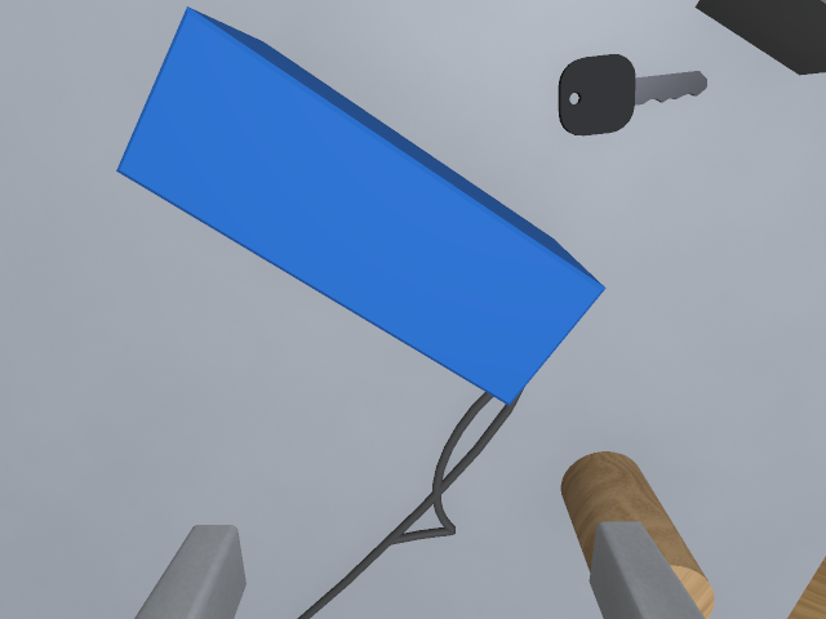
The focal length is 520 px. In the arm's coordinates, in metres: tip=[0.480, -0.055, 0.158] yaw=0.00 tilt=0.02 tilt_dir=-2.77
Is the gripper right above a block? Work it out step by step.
Block: at (352, 208)
Where the gripper would land: (420, 310)
Error right in the image ≈ -0.017 m
Error up in the image ≈ 0.052 m
Image right, in the arm's axes = (cos(yaw), sin(yaw)) = (cos(0.00), sin(0.00)) = (1.000, 0.000)
Image up, in the arm's axes = (-sin(yaw), cos(yaw)) = (0.000, 1.000)
Move = error right × image right + error up × image up = -0.017 × (1.000, 0.000) + 0.052 × (0.000, 1.000) = (-0.017, 0.052) m
Target = tip + move = (0.480, -0.055) + (-0.017, 0.052) = (0.463, -0.003) m
Length of the move = √((-0.017)² + 0.052²) = 0.055 m
Lined up (within 0.02 m)? 0.055 ≥ 0.02, so no
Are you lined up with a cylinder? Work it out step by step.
Cylinder: at (629, 498)
Where the gripper would land: (420, 310)
Error right in the image ≈ 0.082 m
Error up in the image ≈ -0.068 m
Image right, in the arm's axes = (cos(yaw), sin(yaw)) = (cos(0.00), sin(0.00)) = (1.000, 0.000)
Image up, in the arm's axes = (-sin(yaw), cos(yaw)) = (0.000, 1.000)
Move = error right × image right + error up × image up = 0.082 × (1.000, 0.000) + (-0.068) × (0.000, 1.000) = (0.082, -0.068) m
Target = tip + move = (0.480, -0.055) + (0.082, -0.068) = (0.562, -0.123) m
Length of the move = √(0.082² + (-0.068)²) = 0.107 m
Lined up (within 0.02 m)? 0.107 ≥ 0.02, so no
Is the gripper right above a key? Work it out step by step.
Key: at (614, 93)
Where the gripper would land: (420, 310)
Error right in the image ≈ 0.067 m
Error up in the image ≈ 0.081 m
Image right, in the arm's axes = (cos(yaw), sin(yaw)) = (cos(0.00), sin(0.00)) = (1.000, 0.000)
Image up, in the arm's axes = (-sin(yaw), cos(yaw)) = (0.000, 1.000)
Move = error right × image right + error up × image up = 0.067 × (1.000, 0.000) + 0.081 × (0.000, 1.000) = (0.067, 0.081) m
Target = tip + move = (0.480, -0.055) + (0.067, 0.081) = (0.547, 0.026) m
Length of the move = √(0.067² + 0.081²) = 0.105 m
Lined up (within 0.02 m)? 0.105 ≥ 0.02, so no
